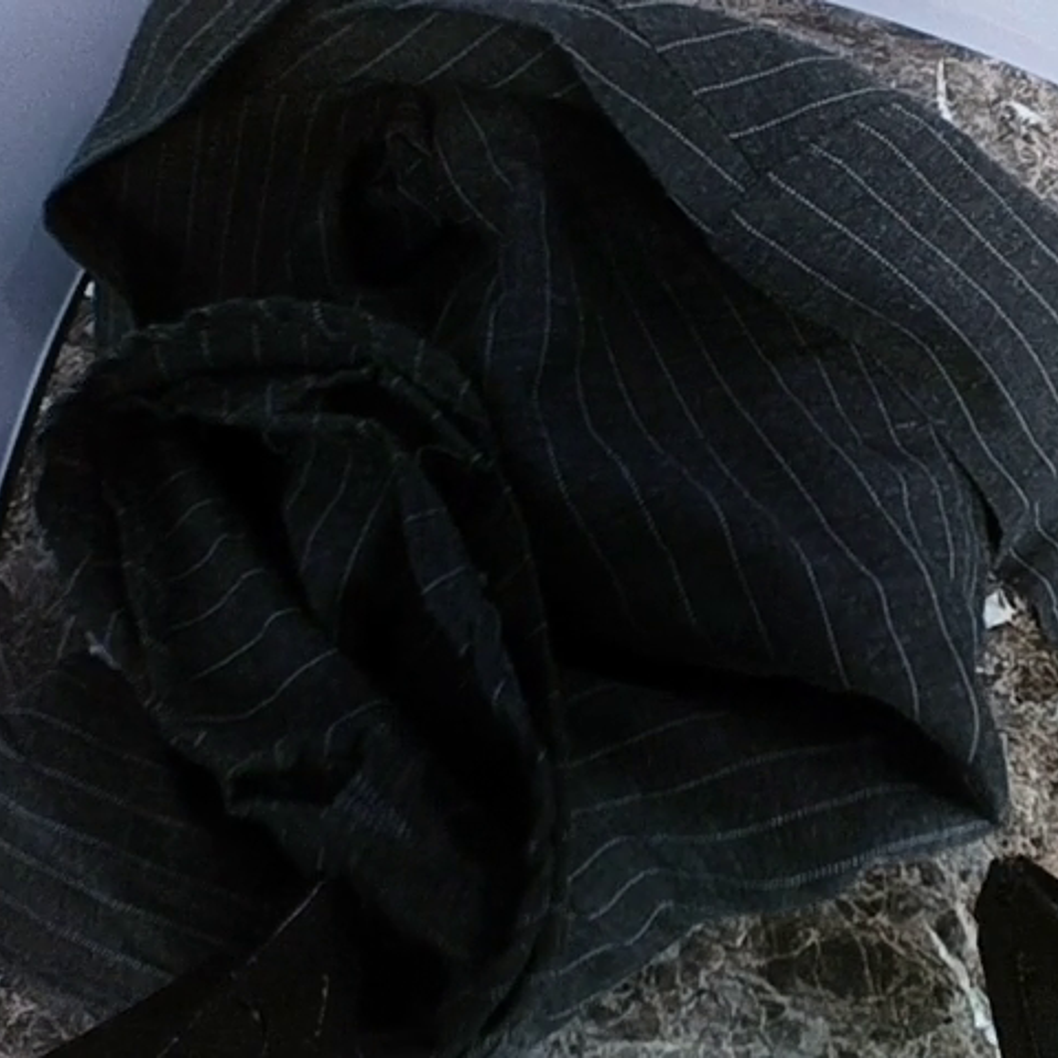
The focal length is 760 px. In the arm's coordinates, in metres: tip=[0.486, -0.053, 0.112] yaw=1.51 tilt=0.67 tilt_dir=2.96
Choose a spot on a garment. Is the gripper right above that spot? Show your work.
Garment: pixel (554, 452)
Going straight down, the gripper lands at: (635, 865)
Offset right in the image ≈ -0.016 m
Offset up in the image ≈ 0.077 m
Image right, in the arm's axes = (cos(yaw), sin(yaw)) = (cos(1.51), sin(1.51)) = (0.061, 0.998)
Image up, in the arm's axes = (-sin(yaw), cos(yaw)) = (-0.998, 0.061)
Move = offset right × image right + offset up × image up = -0.016 × (0.061, 0.998) + 0.077 × (-0.998, 0.061) = (-0.078, -0.011) m
New position = tip + move = (0.486, -0.053) + (-0.078, -0.011) = (0.408, -0.064) m
Distance to move = √((-0.078)² + (-0.011)²) = 0.079 m
Lined up (within 0.02 m)? 0.079 ≥ 0.02, so no
